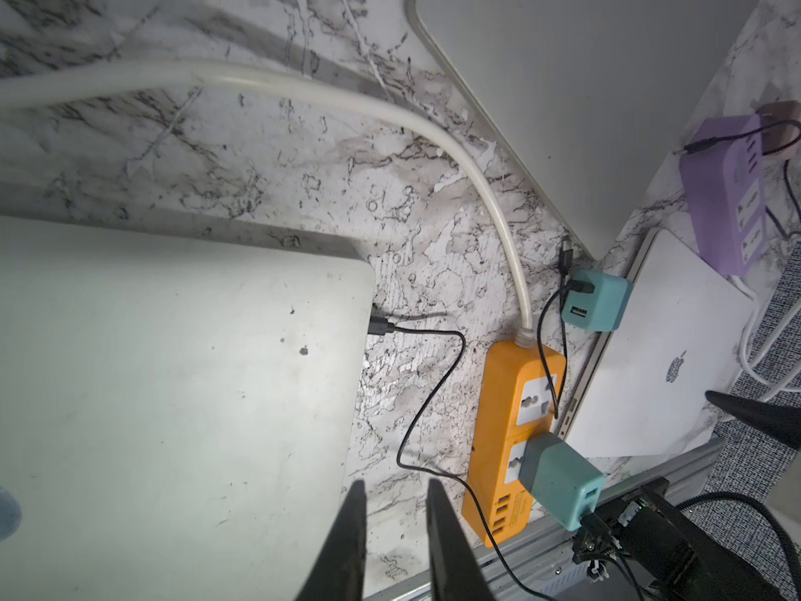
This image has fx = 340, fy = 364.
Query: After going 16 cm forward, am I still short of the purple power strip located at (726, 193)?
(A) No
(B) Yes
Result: B
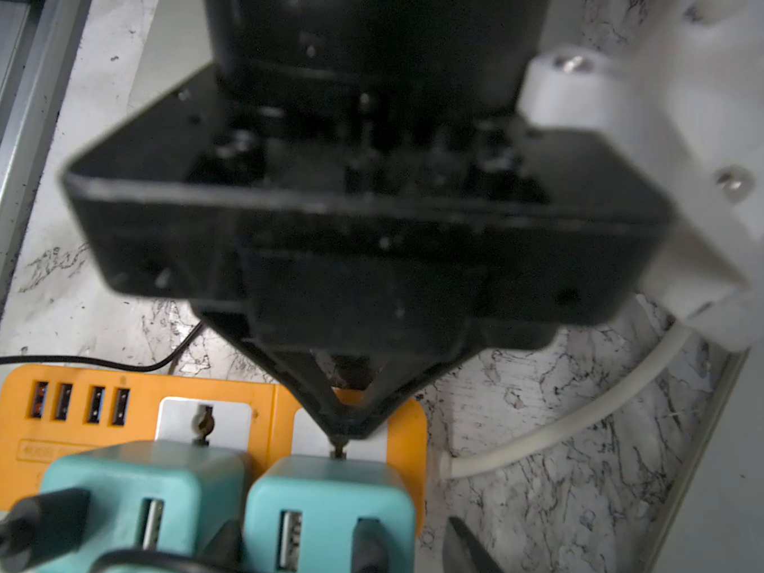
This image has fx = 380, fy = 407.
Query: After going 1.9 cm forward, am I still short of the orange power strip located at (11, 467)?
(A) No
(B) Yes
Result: B
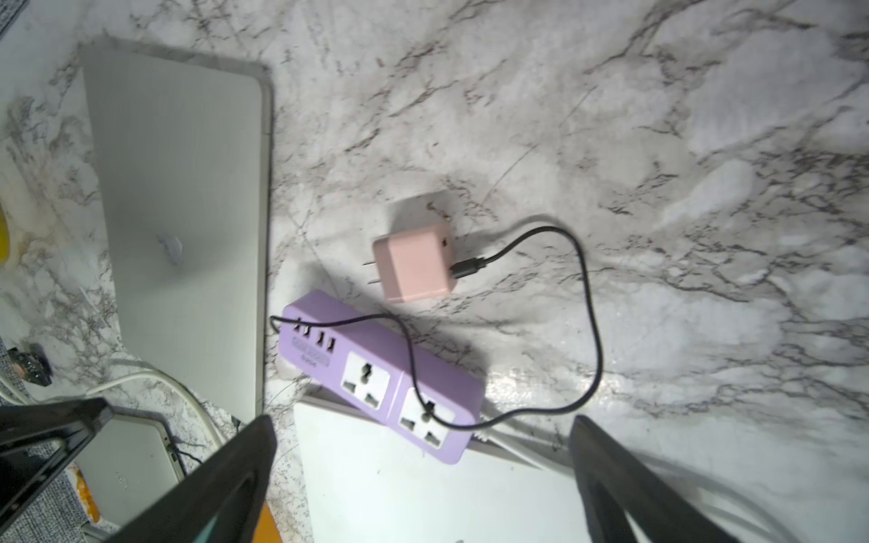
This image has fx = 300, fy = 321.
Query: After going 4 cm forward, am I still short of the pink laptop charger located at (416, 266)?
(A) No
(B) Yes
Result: B
